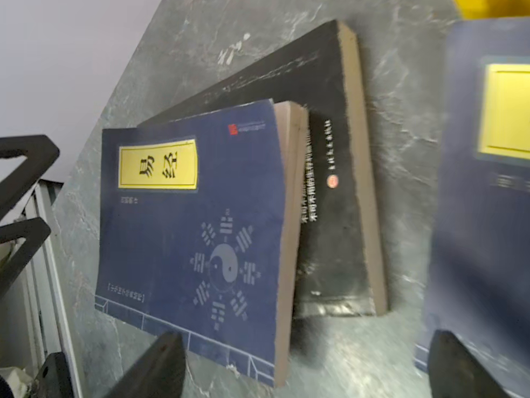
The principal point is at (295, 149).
To reach the black book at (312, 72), what x, y, z offset in inches should be added to the fingertip position? Axes are the camera's: x right, y down, z forward.
=> 0.2, -3.5, 4.5
